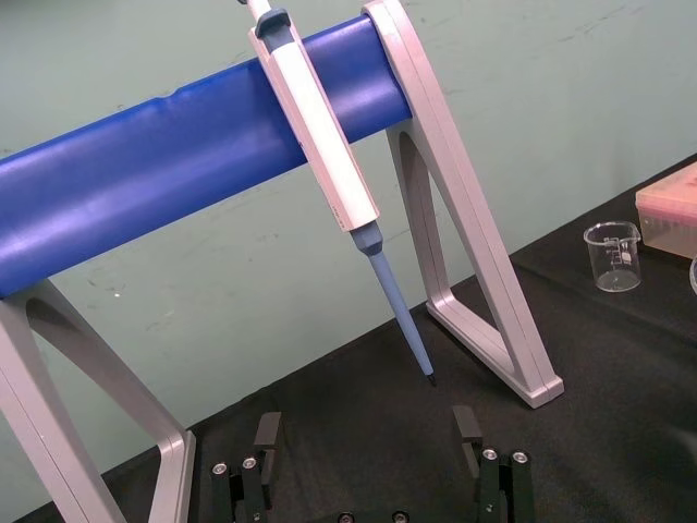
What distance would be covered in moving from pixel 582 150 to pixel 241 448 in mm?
779

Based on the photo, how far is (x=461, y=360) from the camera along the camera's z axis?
34.2 centimetres

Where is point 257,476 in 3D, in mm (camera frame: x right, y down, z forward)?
(-30, 69, 137)

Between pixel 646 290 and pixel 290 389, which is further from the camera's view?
pixel 290 389

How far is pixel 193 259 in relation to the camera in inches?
25.19

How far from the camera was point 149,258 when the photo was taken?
0.623 meters

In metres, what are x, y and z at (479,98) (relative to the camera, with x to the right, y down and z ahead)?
(0.211, -0.270, 0.712)

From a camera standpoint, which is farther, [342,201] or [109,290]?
[109,290]

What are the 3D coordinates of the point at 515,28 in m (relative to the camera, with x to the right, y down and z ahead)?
(0.266, -0.380, 0.698)

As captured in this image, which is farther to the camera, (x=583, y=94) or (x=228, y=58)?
(x=583, y=94)

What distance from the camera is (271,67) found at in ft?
0.738

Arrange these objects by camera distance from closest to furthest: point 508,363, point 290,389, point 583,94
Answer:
point 508,363 < point 290,389 < point 583,94

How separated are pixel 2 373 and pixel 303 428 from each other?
20.3 cm

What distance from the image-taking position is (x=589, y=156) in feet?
2.677

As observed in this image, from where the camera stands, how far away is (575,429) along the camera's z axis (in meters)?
0.248

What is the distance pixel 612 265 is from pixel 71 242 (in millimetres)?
367

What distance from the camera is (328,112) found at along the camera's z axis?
22.6cm

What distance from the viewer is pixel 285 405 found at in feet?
1.264

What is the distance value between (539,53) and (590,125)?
6.98 inches

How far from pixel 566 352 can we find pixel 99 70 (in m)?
0.621

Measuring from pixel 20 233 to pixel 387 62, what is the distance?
236 millimetres

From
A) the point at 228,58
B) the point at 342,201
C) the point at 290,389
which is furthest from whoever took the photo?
the point at 228,58

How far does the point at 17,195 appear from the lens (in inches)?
9.56
